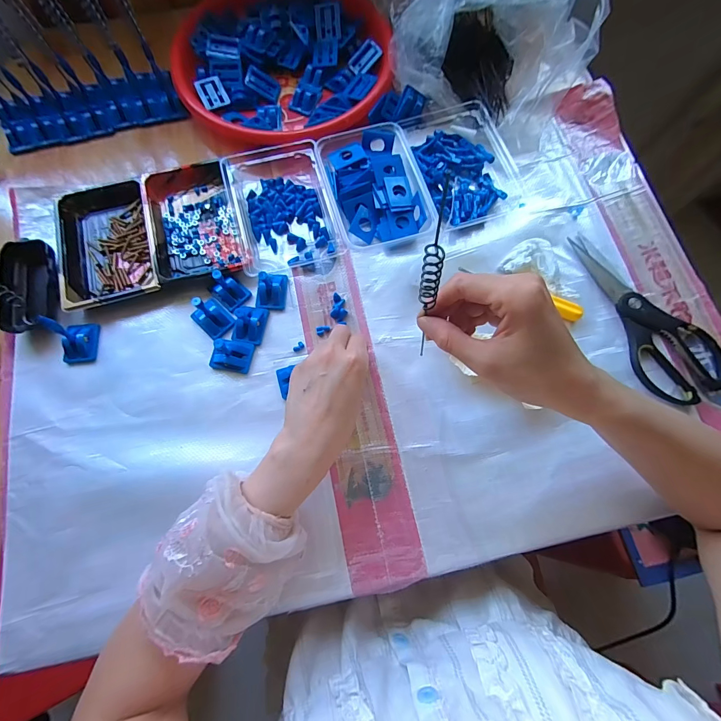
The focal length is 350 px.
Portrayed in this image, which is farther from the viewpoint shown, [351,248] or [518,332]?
[351,248]

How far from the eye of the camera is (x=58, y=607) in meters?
0.329

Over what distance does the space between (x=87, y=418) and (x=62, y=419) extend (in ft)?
0.086

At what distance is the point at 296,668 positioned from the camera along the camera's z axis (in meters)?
0.331

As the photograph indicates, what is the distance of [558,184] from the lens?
0.467 metres

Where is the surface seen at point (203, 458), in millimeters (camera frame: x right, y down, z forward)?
(-166, 104, 372)

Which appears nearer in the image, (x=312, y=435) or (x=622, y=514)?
(x=312, y=435)

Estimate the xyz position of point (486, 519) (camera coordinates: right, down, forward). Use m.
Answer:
(0.127, 0.160, 0.356)

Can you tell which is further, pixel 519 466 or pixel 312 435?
pixel 519 466

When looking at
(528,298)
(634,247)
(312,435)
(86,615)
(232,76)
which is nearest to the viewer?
(528,298)

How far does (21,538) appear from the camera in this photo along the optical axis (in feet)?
1.136

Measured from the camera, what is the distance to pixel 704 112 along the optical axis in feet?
3.399

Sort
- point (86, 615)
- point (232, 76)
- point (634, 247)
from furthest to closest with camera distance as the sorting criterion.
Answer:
point (232, 76) → point (634, 247) → point (86, 615)

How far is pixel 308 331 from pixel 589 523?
1.155 feet

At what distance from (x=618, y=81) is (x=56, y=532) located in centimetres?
171.6

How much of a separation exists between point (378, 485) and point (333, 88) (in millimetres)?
537

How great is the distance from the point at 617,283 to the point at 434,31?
38.3cm

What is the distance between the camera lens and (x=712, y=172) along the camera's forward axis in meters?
1.211

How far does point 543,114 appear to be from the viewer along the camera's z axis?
1.584 ft

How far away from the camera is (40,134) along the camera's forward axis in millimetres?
486

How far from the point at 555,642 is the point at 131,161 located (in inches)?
30.09

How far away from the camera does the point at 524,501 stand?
359mm

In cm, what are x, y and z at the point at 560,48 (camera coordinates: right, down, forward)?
(25.2, -39.3, 44.3)
